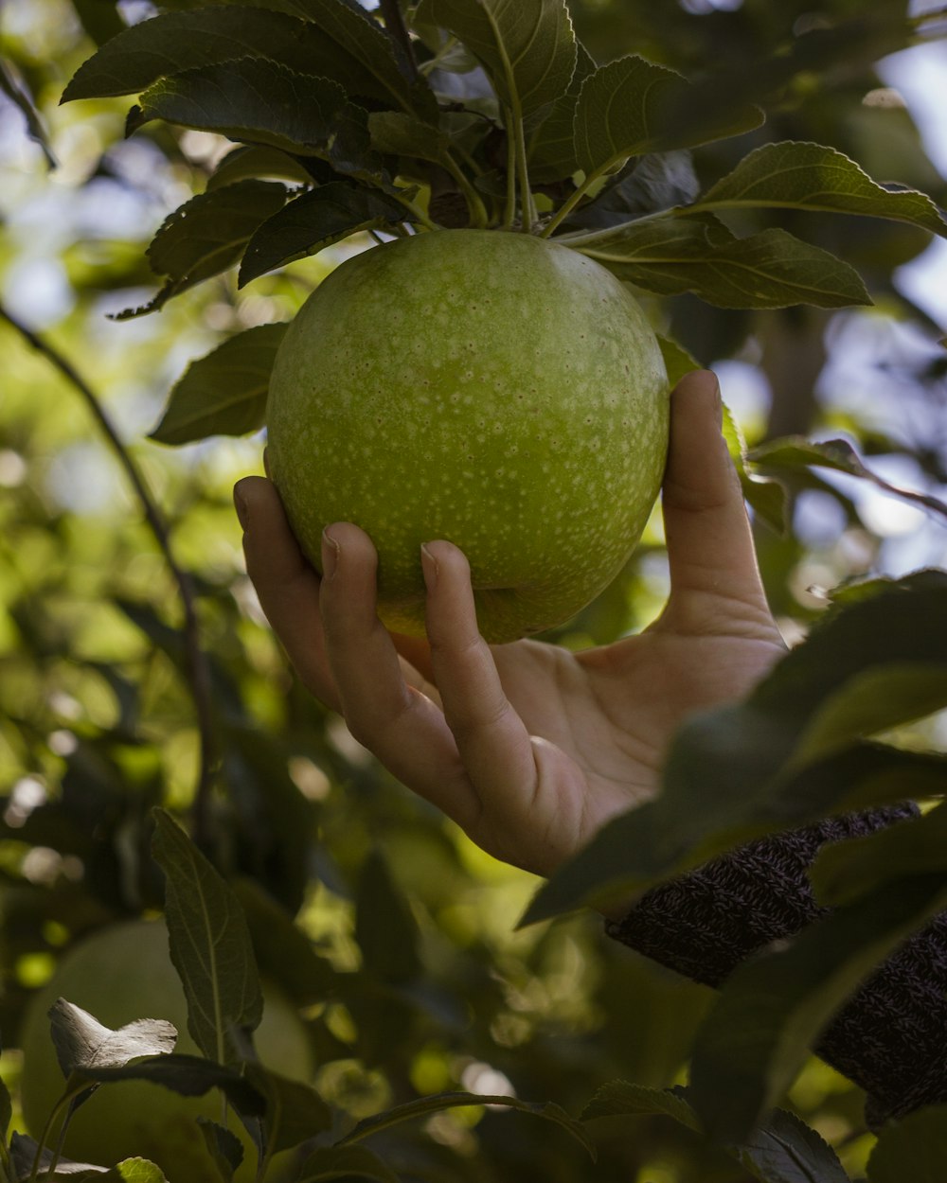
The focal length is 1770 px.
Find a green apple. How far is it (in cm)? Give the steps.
Position in the image: (473, 421)
Edge pixels: (302, 308), (639, 531)
Size in the image = √((639 − 302)² + (531 − 308)²) = 404 px
Real size ≈ 8.2 cm
Distance from the camera = focal length × real size / size in the image = 1770 × 8.2 / 404 = 35.9 cm
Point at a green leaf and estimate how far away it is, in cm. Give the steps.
Position in the image: (218, 47)
Edge pixels: (76, 71), (382, 36)
Size in the image = √((382 − 76)² + (71 − 36)²) = 308 px
Real size ≈ 6.3 cm
Distance from the camera = focal length × real size / size in the image = 1770 × 6.3 / 308 = 36.2 cm
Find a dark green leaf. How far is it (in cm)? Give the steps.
Position in the image: (723, 263)
Edge pixels: (563, 239), (865, 289)
Size in the image = √((865 − 563)² + (289 − 239)²) = 306 px
Real size ≈ 6.7 cm
Distance from the camera = focal length × real size / size in the image = 1770 × 6.7 / 306 = 38.8 cm
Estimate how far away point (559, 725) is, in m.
0.459
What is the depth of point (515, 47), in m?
0.359
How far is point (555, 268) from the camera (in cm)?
36.1
